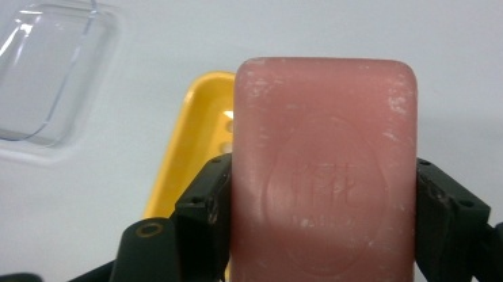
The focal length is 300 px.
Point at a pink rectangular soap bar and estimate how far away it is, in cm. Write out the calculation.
Position in the image: (326, 110)
Edge pixels: (232, 190), (413, 193)
Size in pixels = sqrt((413 - 232)^2 + (193 - 190)^2) = 181 px
True size ≈ 4.6 cm
Distance = focal length * true size / size in pixels = 300 * 4.6 / 181 = 7.6 cm
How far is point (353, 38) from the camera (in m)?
0.246
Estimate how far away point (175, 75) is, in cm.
24.6
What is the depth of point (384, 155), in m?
0.072
